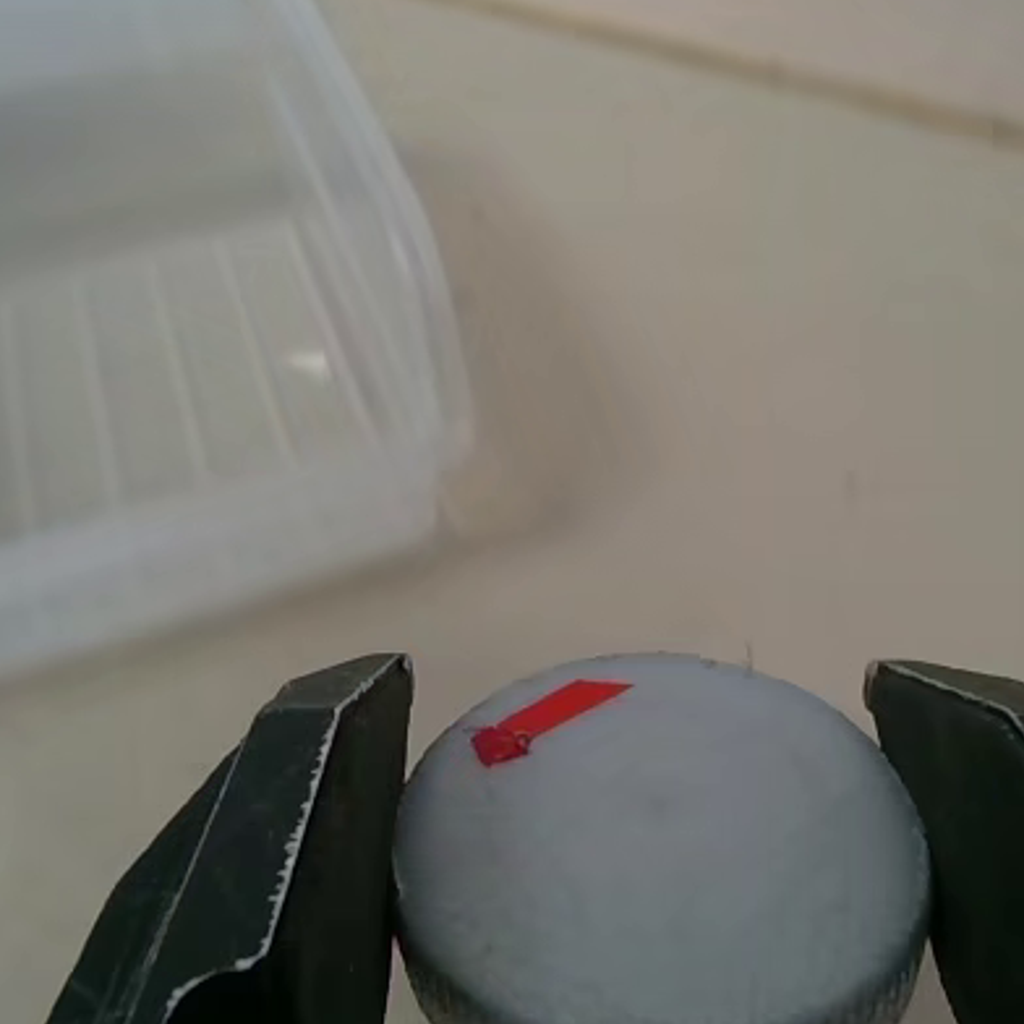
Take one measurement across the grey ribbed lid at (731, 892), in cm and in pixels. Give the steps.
Real size ≈ 4.1 cm
Opposite edges: (400, 892), (926, 892)
Apparent size = 926 − 400 = 526 px
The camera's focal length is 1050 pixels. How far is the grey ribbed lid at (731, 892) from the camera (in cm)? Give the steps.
Distance = focal length × real size / apparent size = 1050 × 4.1 / 526 = 8.2 cm
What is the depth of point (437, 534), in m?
0.148
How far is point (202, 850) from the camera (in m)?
0.065
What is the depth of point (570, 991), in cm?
7.3
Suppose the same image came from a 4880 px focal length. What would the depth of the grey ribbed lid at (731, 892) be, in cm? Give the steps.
Distance = focal length × real size / apparent size = 4880 × 4.1 / 526 = 38.0 cm
